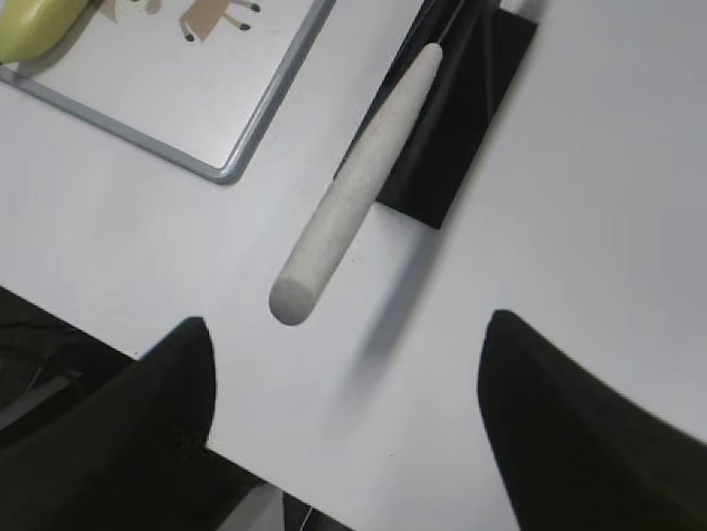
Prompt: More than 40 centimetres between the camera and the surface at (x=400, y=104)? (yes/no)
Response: No

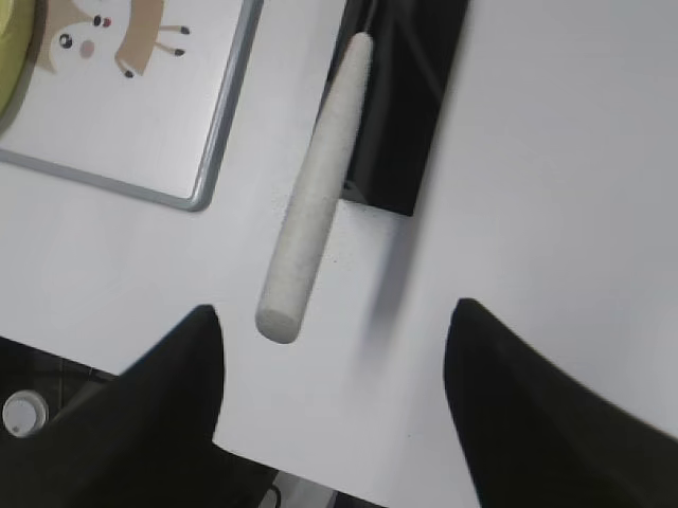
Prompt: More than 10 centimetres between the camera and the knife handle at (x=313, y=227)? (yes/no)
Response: Yes

